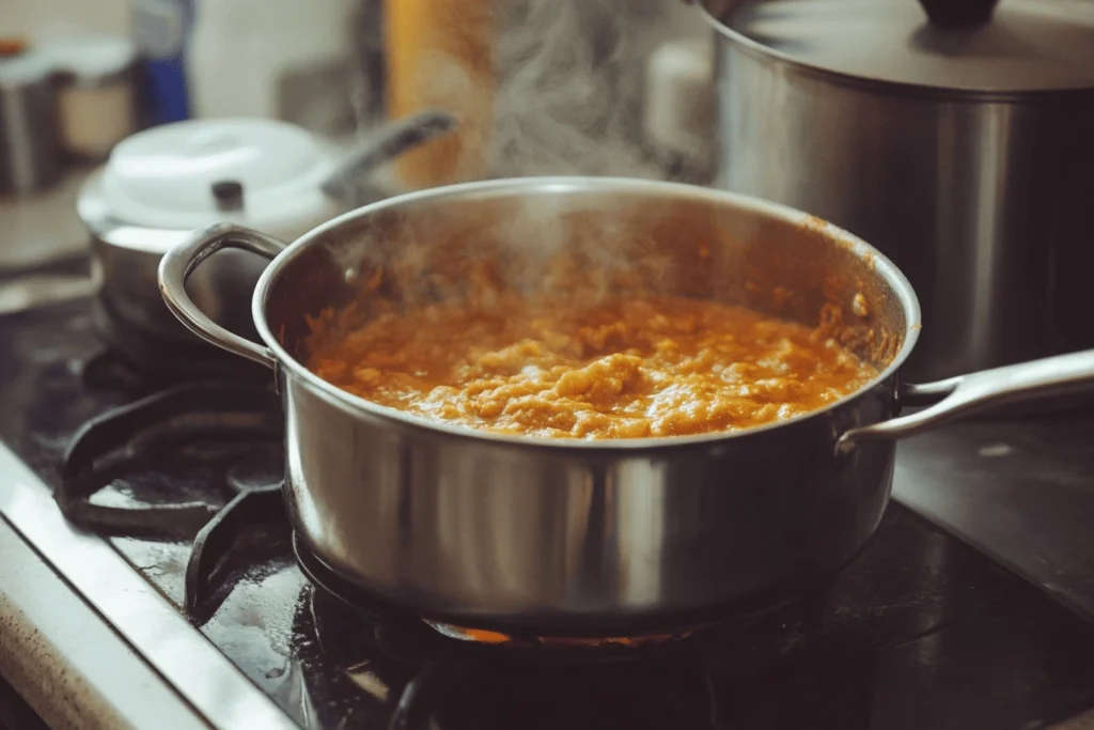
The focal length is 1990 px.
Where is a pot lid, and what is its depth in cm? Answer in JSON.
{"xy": [219, 176], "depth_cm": 111.5}
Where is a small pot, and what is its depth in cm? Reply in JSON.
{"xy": [205, 195], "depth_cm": 110.8}
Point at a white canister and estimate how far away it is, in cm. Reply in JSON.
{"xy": [94, 93], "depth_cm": 151.4}
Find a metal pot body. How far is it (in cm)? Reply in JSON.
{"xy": [577, 491], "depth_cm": 80.6}
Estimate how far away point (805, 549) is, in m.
0.842
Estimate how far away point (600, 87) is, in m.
1.457
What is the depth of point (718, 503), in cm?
81.5
